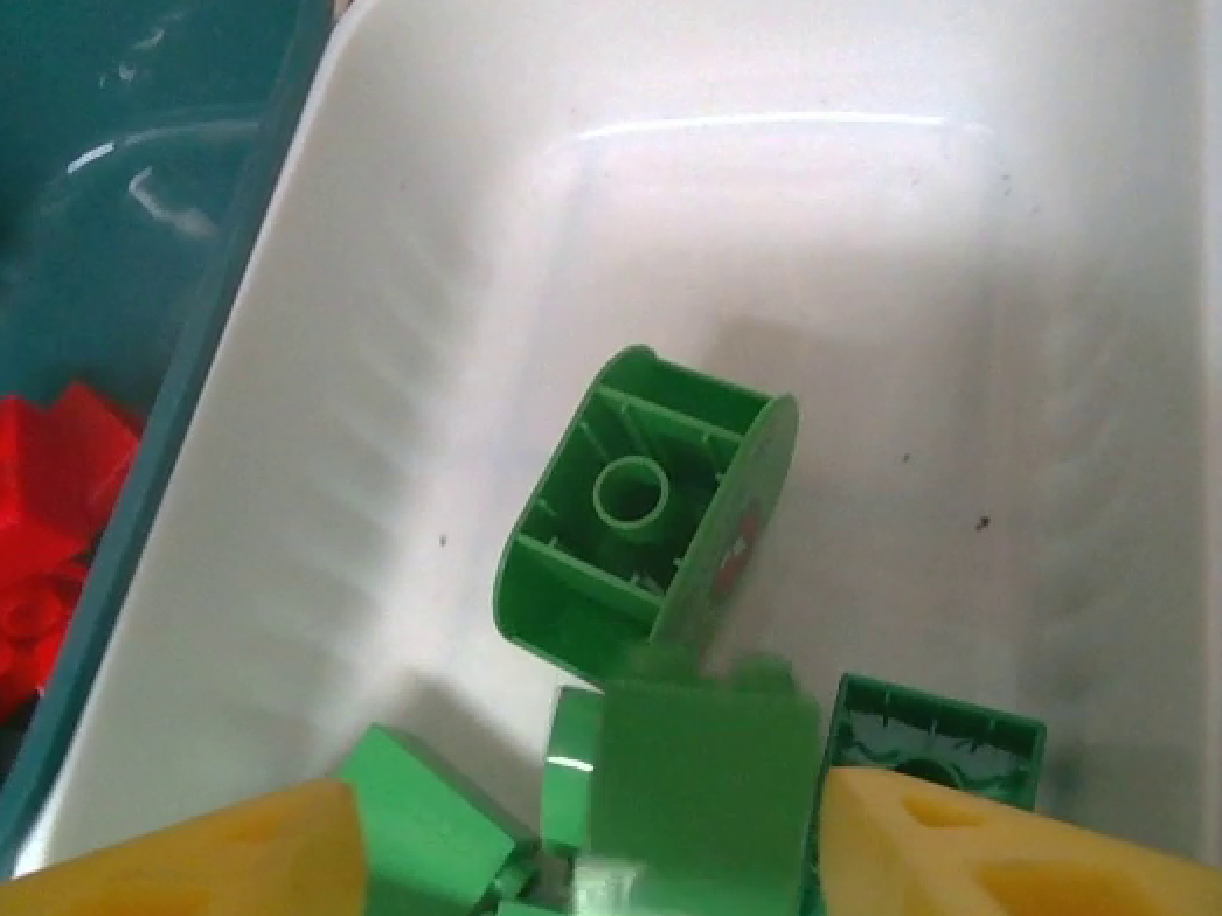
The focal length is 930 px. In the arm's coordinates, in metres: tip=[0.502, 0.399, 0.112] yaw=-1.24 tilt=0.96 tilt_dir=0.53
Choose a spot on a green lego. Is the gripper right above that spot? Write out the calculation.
Green lego: pixel (643, 522)
Where the gripper would land: (681, 860)
Gap right in the picture ≈ 0.000 m
Gap up in the picture ≈ 0.051 m
Picture right, in the arm's axes = (cos(yaw), sin(yaw)) = (cos(-1.24), sin(-1.24)) = (0.325, -0.946)
Picture up, in the arm's axes = (-sin(yaw), cos(yaw)) = (0.946, 0.325)
Move = gap right × picture right + gap up × picture up = 0.000 × (0.325, -0.946) + 0.051 × (0.946, 0.325) = (0.048, 0.017) m
Goal = tip + move = (0.502, 0.399) + (0.048, 0.017) = (0.550, 0.416) m
Length of the move = √(0.048² + 0.017²) = 0.051 m
Lined up (within 0.02 m)? 0.051 ≥ 0.02, so no
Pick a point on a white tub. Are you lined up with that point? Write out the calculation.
White tub: pixel (898, 169)
Where the gripper would land: (681, 860)
Gap right in the picture ≈ 0.055 m
Gap up in the picture ≈ 0.146 m
Picture right, in the arm's axes = (cos(yaw), sin(yaw)) = (cos(-1.24), sin(-1.24)) = (0.325, -0.946)
Picture up, in the arm's axes = (-sin(yaw), cos(yaw)) = (0.946, 0.325)
Move = gap right × picture right + gap up × picture up = 0.055 × (0.325, -0.946) + 0.146 × (0.946, 0.325) = (0.156, -0.005) m
Goal = tip + move = (0.502, 0.399) + (0.156, -0.005) = (0.658, 0.394) m
Length of the move = √(0.156² + (-0.005)²) = 0.156 m
Lined up (within 0.02 m)? 0.156 ≥ 0.02, so no
